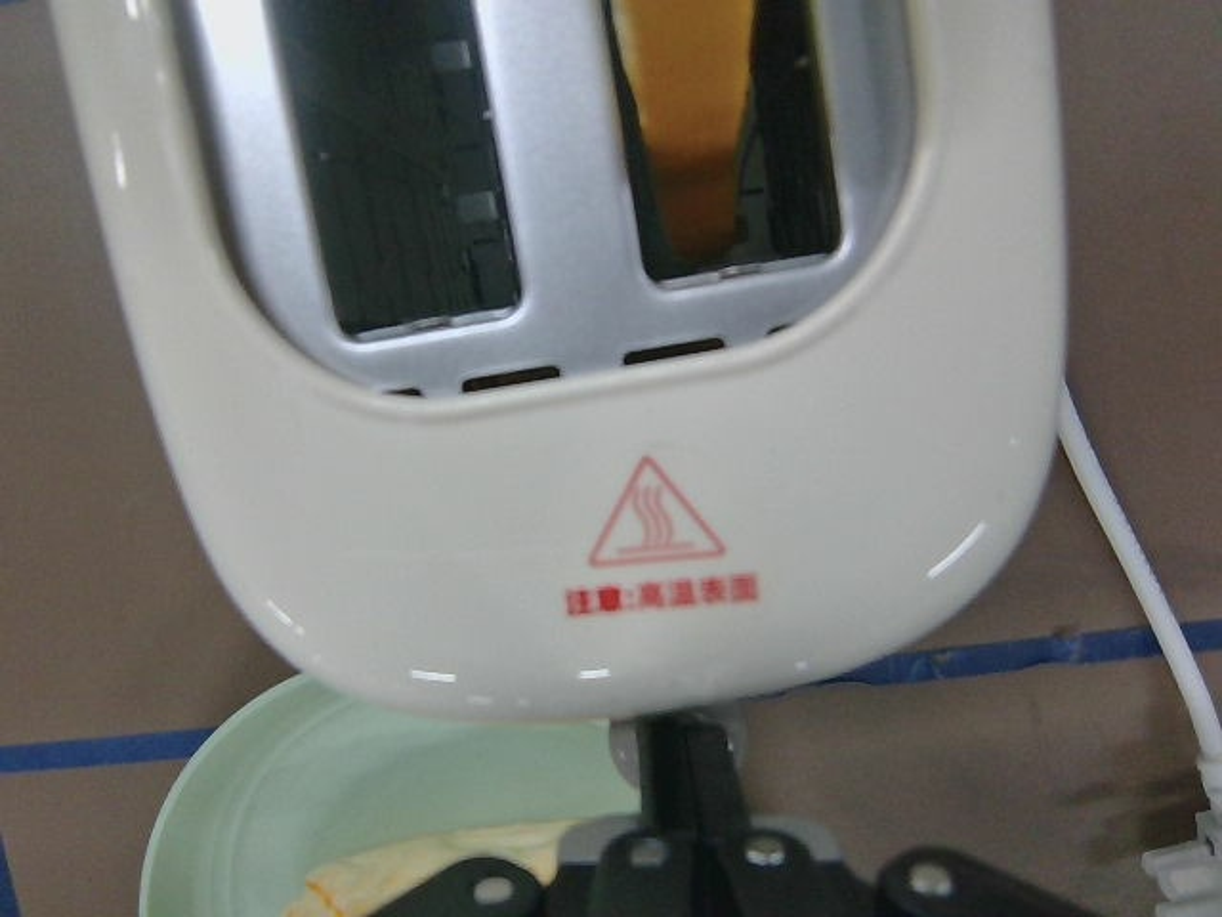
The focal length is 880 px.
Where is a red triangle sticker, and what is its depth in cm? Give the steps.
Position in the image: (655, 526)
Edge pixels: (648, 457), (658, 560)
Size in pixels = √((658 - 648)² + (560 - 457)²) = 103 px
True size ≈ 1.4 cm
Depth = focal length × true size / size in pixels = 880 × 1.4 / 103 = 12.0 cm
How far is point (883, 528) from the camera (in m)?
0.12
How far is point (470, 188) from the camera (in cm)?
13.2
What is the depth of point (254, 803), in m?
0.29
